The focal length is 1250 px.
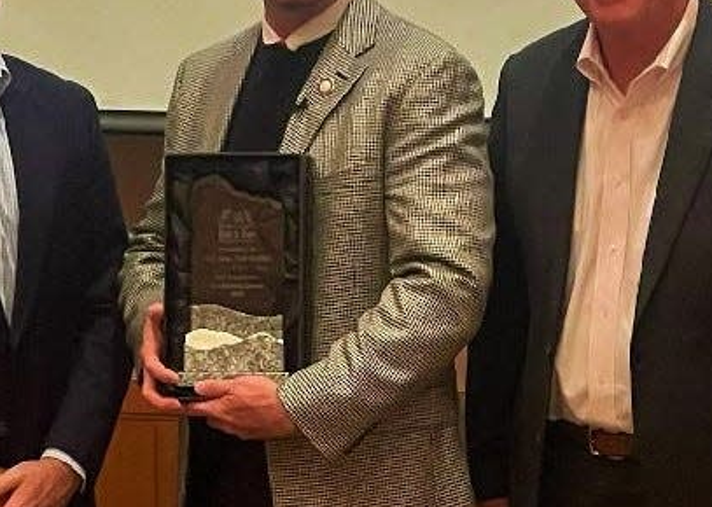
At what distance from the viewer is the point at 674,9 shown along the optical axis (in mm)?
1564

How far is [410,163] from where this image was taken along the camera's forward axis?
5.09ft

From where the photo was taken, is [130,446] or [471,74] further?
[130,446]

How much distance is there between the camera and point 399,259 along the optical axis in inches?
61.1

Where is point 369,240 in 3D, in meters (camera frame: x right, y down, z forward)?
(0.02, -0.02, 1.57)

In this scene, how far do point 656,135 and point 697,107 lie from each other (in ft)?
0.23

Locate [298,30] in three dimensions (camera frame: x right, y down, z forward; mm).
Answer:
(-77, -298, 1661)

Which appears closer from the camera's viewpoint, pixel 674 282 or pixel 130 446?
pixel 674 282

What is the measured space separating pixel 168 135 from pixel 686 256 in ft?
2.46

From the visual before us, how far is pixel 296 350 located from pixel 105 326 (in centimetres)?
39

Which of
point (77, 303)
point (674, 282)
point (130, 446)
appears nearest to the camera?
point (674, 282)

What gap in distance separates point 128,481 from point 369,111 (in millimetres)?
1453

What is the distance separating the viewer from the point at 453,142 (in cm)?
157

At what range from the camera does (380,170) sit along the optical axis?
5.12 ft

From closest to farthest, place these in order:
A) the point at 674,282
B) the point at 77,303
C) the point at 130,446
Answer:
the point at 674,282
the point at 77,303
the point at 130,446

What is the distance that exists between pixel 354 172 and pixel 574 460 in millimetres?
469

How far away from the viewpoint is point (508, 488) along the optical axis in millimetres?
1756

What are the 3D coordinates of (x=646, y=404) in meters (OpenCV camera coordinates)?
(0.35, 0.18, 1.53)

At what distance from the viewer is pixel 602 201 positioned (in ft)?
5.23

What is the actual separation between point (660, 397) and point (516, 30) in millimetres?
1215

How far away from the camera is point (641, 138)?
1580 millimetres

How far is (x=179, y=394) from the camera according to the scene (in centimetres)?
156

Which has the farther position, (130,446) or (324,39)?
(130,446)
